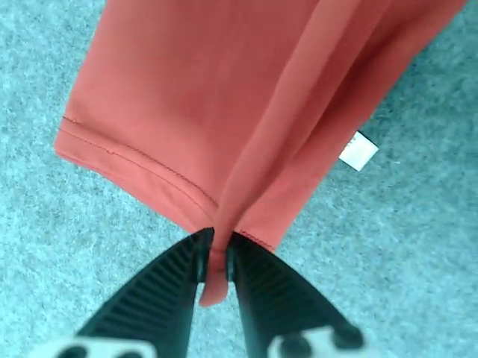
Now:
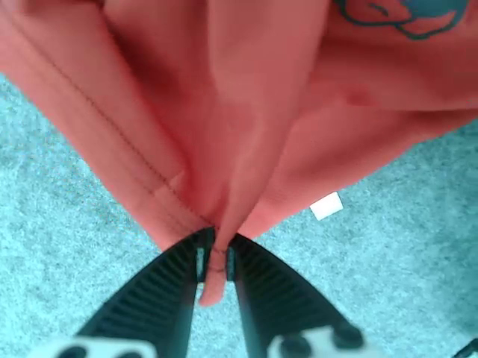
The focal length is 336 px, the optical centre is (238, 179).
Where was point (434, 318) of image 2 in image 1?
out of view
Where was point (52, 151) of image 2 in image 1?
[116, 230]
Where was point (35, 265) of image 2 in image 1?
hidden
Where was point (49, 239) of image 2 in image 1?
hidden
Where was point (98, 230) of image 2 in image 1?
hidden
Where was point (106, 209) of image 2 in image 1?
hidden
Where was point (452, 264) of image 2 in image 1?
out of view
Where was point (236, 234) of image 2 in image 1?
on the gripper
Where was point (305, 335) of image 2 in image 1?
on the gripper
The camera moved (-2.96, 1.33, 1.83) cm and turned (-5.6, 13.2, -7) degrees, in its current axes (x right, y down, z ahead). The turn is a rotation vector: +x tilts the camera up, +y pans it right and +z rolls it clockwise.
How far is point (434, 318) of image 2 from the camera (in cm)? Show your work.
In image 1: out of view, so can't triangulate
Depth by eye: about 19.6 cm
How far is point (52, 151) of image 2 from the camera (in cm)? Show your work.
In image 1: (116, 230)
Lens distortion: small
With the camera's turn undone = (116, 230) rotated by (5.6, -13.2, 7) degrees = (16, 179)
Disparity in x = 16 - 52 = -36 px
Pixels from centre = 16 - 238 = -222 px
Depth = (focal length * move right - pixels from centre * move ahead) / disparity = (336 * (-2.96) - (-222) * 1.83) / (-36) = (-994.56 - (-406.26)) / (-36) = -588.3 / (-36) = 16.3 cm
